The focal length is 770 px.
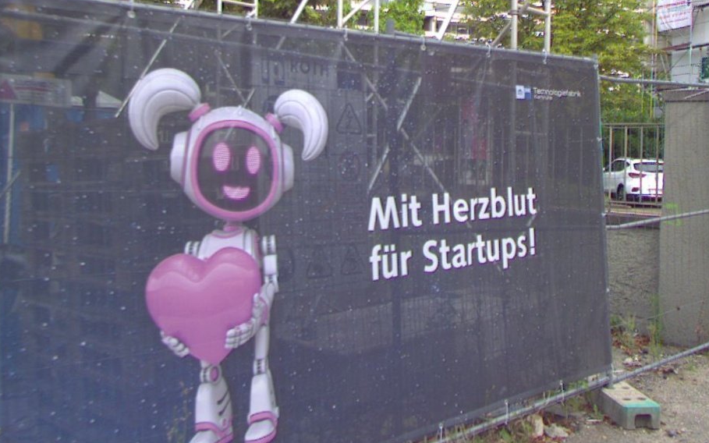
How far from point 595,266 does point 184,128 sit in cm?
474

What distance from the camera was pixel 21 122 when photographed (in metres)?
2.38

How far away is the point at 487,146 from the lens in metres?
3.83

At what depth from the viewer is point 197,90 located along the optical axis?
2.80 meters

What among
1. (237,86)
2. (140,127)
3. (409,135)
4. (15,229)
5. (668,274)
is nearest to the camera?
(15,229)

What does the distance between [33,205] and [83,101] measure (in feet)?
1.21

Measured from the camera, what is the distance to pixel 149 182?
106 inches

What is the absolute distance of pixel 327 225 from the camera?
3.22m

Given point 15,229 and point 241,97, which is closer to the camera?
point 15,229

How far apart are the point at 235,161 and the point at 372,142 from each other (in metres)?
0.74

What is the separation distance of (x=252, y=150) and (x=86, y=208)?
0.68 metres

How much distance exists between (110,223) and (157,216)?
0.17 metres

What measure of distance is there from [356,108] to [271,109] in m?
0.45

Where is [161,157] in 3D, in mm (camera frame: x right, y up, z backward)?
(-680, 221, -2717)

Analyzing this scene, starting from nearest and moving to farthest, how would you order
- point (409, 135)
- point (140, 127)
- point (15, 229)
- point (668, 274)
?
point (15, 229) → point (140, 127) → point (409, 135) → point (668, 274)

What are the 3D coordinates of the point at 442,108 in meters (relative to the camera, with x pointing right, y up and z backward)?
(0.42, 0.52, -3.64)

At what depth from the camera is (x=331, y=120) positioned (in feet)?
10.5

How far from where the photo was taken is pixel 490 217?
3.87 metres

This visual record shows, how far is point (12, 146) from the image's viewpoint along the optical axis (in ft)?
7.72

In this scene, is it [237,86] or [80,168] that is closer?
[80,168]

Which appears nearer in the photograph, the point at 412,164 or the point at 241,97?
the point at 241,97

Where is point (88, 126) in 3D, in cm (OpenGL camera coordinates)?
(-88, 30, -254)

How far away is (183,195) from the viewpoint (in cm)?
276
